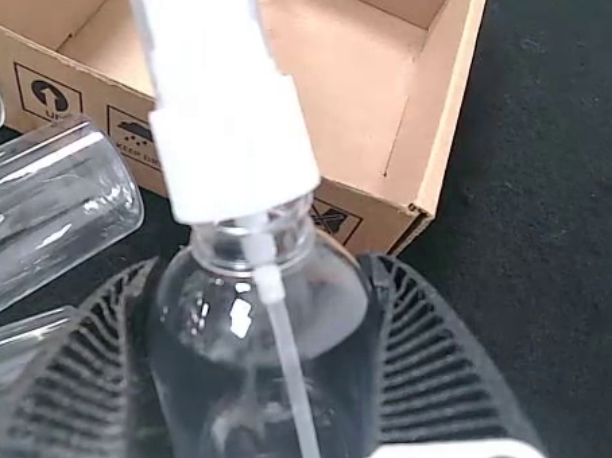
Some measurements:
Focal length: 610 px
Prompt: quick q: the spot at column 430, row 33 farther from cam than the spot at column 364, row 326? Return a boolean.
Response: True

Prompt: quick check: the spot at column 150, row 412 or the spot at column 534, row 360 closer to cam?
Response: The spot at column 150, row 412

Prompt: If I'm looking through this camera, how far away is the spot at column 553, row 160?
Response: About 28.8 cm

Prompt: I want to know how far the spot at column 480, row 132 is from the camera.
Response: About 28.6 cm

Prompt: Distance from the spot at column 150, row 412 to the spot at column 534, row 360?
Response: About 16.8 cm

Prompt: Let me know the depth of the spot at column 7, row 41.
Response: About 18.8 cm

